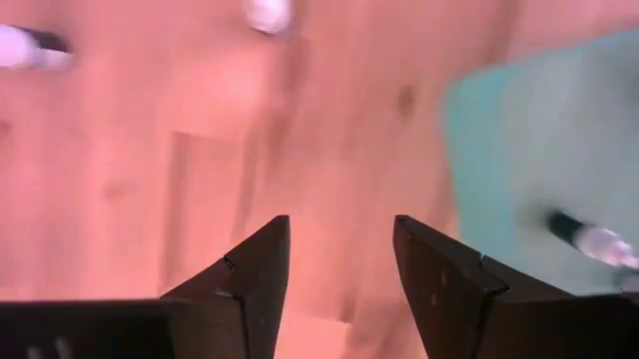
Suppose the white cap @ [18, 45] is dragged straight away from the bottle @ [595, 240]. Which way does it move in the camera's view, right or left? -> left
Put a dot at the midpoint of the bottle @ [595, 240] and the white cap @ [18, 45]: is the white cap @ [18, 45] to the dot's left or right? -> left
